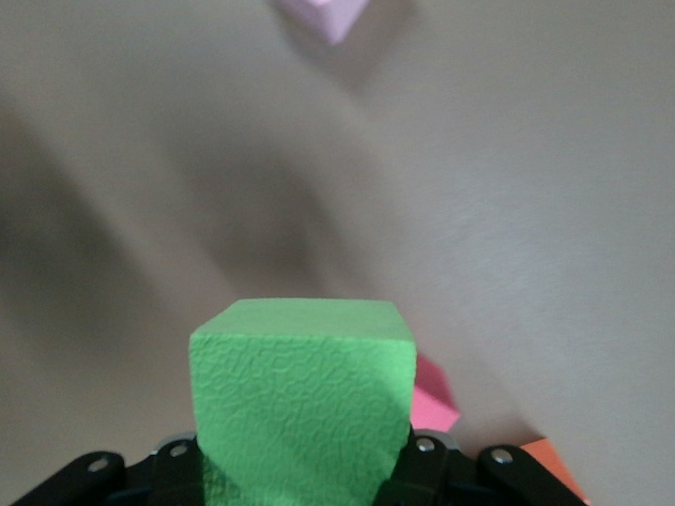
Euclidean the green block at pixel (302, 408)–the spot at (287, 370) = 1.1cm
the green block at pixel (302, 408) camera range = 10.5cm
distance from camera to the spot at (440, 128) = 26.2cm
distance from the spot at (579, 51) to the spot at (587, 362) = 19.7cm
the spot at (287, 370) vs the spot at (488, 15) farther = the spot at (488, 15)
